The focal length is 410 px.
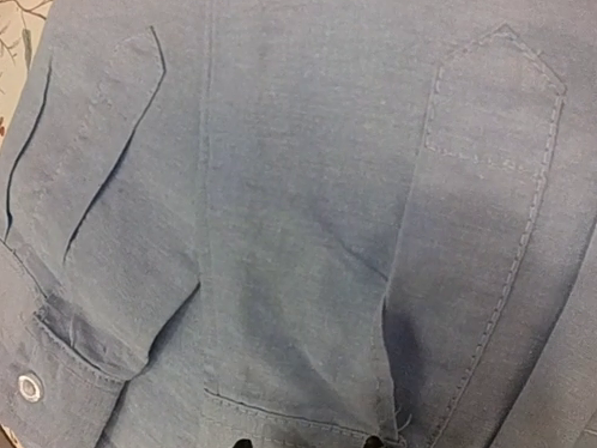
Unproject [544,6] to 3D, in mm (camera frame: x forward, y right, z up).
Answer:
(76, 59, 53)

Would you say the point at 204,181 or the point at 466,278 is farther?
the point at 204,181

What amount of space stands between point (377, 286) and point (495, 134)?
4.5 cm

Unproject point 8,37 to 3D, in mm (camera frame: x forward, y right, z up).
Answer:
(177, -164, 109)

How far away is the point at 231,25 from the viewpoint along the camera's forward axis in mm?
107

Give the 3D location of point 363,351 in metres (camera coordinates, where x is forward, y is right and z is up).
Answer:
(0.094, 0.016, -0.031)

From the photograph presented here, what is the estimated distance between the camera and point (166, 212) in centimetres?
11.6

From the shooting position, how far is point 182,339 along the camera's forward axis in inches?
4.58

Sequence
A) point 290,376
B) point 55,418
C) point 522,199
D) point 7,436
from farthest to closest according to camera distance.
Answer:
point 7,436 > point 55,418 > point 290,376 > point 522,199

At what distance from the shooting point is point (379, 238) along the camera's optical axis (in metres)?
0.093

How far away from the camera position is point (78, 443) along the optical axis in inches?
5.04

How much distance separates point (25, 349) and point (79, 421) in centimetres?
3.4

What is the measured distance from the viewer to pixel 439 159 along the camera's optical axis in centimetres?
8.7

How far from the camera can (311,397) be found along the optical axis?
0.326ft

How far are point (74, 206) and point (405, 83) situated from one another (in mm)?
116

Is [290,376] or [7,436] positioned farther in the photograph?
[7,436]

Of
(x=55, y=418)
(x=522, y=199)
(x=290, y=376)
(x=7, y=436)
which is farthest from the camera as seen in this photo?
(x=7, y=436)

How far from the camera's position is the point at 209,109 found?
0.110 metres

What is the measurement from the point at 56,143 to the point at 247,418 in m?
0.122

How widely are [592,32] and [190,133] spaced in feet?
0.363

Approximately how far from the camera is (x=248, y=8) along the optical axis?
0.105 meters

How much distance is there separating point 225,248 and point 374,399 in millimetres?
55

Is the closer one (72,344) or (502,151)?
(502,151)
